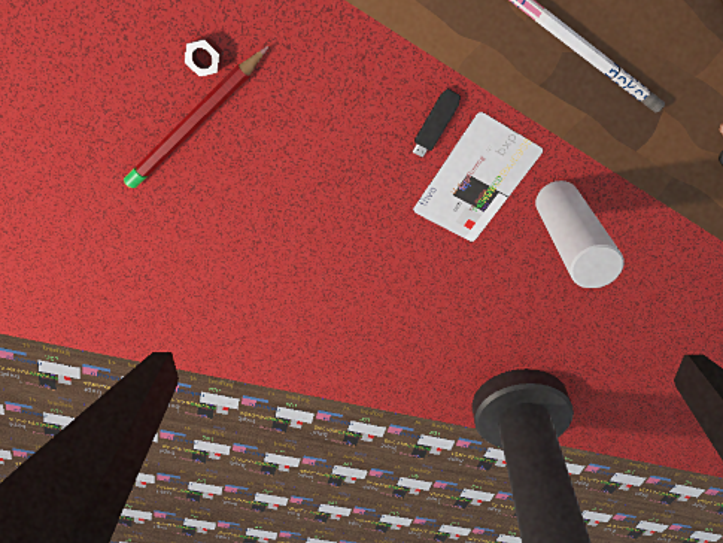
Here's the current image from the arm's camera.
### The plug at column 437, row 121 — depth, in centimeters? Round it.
Approx. 33cm.

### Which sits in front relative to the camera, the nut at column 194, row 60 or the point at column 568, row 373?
The nut at column 194, row 60.

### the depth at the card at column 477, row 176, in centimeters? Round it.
Approx. 35cm.

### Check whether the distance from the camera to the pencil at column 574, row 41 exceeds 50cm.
No.

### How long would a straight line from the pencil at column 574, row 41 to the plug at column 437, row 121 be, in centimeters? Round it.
Approx. 9cm.

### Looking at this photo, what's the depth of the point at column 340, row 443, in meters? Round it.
Approx. 1.72m.

